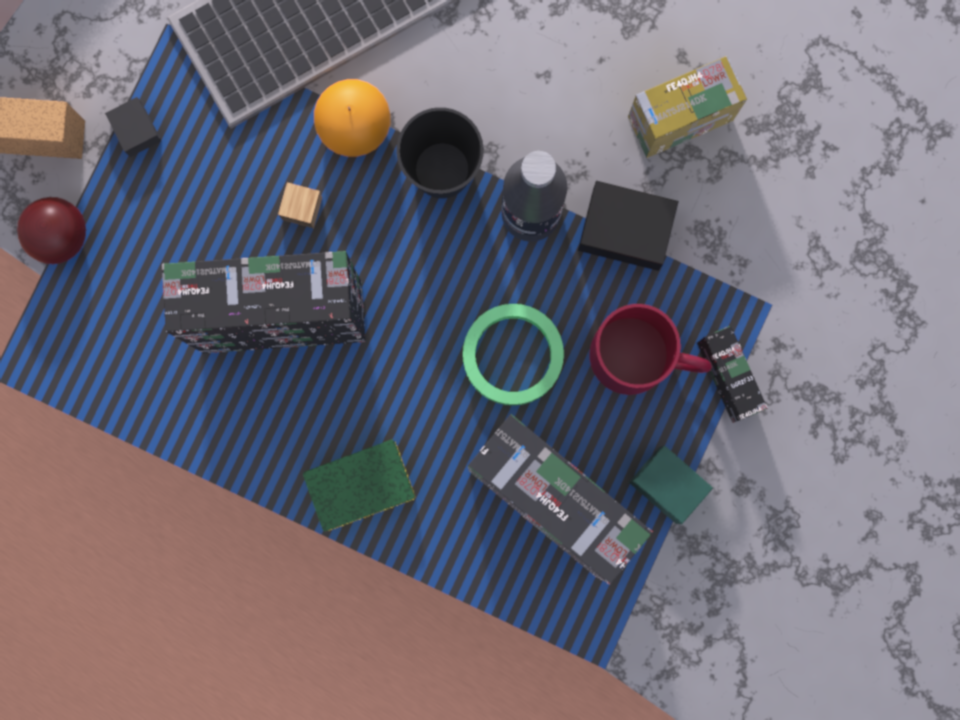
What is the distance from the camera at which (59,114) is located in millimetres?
1697

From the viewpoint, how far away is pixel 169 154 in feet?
5.83

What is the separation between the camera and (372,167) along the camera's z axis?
1776 millimetres

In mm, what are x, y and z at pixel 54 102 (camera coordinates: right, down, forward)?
(-412, -249, 1698)

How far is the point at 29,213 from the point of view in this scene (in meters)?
1.71

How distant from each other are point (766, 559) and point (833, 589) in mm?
72

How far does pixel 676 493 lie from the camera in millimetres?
1692

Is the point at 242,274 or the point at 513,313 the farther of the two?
the point at 513,313

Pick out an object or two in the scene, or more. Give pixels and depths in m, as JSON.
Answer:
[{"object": "block", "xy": [133, 127], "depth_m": 1.751}, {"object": "box", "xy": [628, 225], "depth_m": 1.725}]

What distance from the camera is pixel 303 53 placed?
1.77 m

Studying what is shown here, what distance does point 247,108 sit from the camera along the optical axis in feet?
5.80

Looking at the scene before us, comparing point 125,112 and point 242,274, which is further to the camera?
point 125,112

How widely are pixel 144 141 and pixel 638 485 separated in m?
0.60

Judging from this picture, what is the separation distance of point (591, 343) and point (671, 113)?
0.794 feet

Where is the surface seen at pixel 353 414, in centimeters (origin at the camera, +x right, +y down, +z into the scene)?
(-12.7, 5.5, 175.5)

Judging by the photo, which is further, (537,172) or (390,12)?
(390,12)

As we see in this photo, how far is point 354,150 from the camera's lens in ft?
5.67

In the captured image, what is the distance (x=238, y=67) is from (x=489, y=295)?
34.2 cm
